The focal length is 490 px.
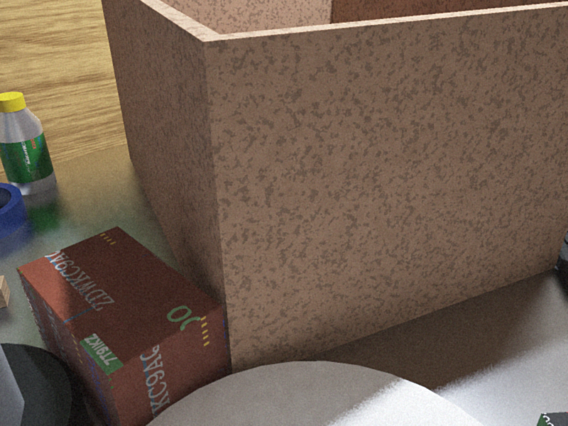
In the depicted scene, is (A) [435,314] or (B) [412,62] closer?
(B) [412,62]

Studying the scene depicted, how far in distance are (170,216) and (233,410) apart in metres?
0.187

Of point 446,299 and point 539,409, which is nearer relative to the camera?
point 539,409

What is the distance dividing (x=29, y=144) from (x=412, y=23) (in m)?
0.443

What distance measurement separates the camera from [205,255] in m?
0.318

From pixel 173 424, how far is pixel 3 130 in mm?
392

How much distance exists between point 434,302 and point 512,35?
19.8 cm

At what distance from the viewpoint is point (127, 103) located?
1.737 ft

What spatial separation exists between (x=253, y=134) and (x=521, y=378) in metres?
0.245

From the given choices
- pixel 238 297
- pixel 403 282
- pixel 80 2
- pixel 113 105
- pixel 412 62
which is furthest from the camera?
pixel 113 105

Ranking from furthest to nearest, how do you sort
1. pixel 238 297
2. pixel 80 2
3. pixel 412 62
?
1. pixel 80 2
2. pixel 238 297
3. pixel 412 62

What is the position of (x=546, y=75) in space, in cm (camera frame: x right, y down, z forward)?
(16.8, -8.8, 31.6)

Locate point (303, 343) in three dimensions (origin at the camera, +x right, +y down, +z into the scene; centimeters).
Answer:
(1.3, 9.0, 33.8)

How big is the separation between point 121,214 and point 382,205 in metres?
0.314

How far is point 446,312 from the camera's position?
386mm

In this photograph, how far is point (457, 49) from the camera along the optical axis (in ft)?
0.905

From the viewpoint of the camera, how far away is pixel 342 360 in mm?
345

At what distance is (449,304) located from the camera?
0.392m

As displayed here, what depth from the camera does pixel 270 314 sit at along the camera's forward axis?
312 millimetres

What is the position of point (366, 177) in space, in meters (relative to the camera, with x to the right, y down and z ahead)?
(0.049, -0.021, 0.292)

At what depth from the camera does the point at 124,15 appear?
0.408 metres

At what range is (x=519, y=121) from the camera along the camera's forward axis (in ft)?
1.068
